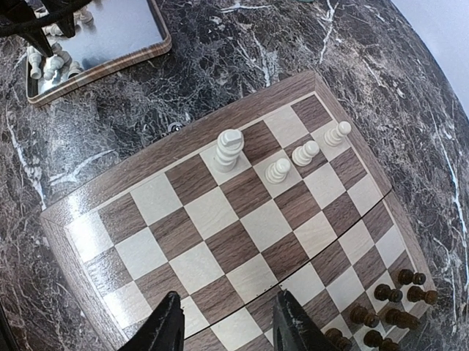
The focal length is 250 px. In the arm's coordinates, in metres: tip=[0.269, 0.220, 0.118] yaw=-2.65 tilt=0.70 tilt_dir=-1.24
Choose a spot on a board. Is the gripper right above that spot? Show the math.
Board: at (229, 239)
Where the gripper would land: (213, 274)
Error right in the image ~ 0.011 m
Error up in the image ~ 0.026 m
Image right, in the arm's axes = (cos(yaw), sin(yaw)) = (cos(-2.65), sin(-2.65)) = (-0.882, -0.472)
Image up, in the arm's axes = (-sin(yaw), cos(yaw)) = (0.472, -0.882)
Move = error right * image right + error up * image up = 0.011 * (-0.882, -0.472) + 0.026 * (0.472, -0.882) = (0.003, -0.028) m
Goal = tip + move = (0.269, 0.220) + (0.003, -0.028) = (0.272, 0.192) m
Length of the move = sqrt(0.003**2 + (-0.028)**2) = 0.028 m
Lined up (within 0.02 m)? 0.028 >= 0.02, so no
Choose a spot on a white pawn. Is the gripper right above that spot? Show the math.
White pawn: at (334, 135)
Where the gripper would land: (213, 274)
Error right in the image ~ 0.100 m
Error up in the image ~ 0.109 m
Image right, in the arm's axes = (cos(yaw), sin(yaw)) = (cos(-2.65), sin(-2.65)) = (-0.882, -0.472)
Image up, in the arm's axes = (-sin(yaw), cos(yaw)) = (0.472, -0.882)
Move = error right * image right + error up * image up = 0.100 * (-0.882, -0.472) + 0.109 * (0.472, -0.882) = (-0.037, -0.143) m
Goal = tip + move = (0.269, 0.220) + (-0.037, -0.143) = (0.232, 0.077) m
Length of the move = sqrt((-0.037)**2 + (-0.143)**2) = 0.148 m
Lined up (within 0.02 m)? 0.148 >= 0.02, so no
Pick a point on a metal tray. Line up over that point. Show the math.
Metal tray: at (127, 33)
Where the gripper would land: (213, 274)
Error right in the image ~ -0.101 m
Error up in the image ~ 0.245 m
Image right, in the arm's axes = (cos(yaw), sin(yaw)) = (cos(-2.65), sin(-2.65)) = (-0.882, -0.472)
Image up, in the arm's axes = (-sin(yaw), cos(yaw)) = (0.472, -0.882)
Move = error right * image right + error up * image up = -0.101 * (-0.882, -0.472) + 0.245 * (0.472, -0.882) = (0.205, -0.168) m
Goal = tip + move = (0.269, 0.220) + (0.205, -0.168) = (0.474, 0.052) m
Length of the move = sqrt(0.205**2 + (-0.168)**2) = 0.265 m
Lined up before moving (within 0.02 m)? 0.265 >= 0.02, so no
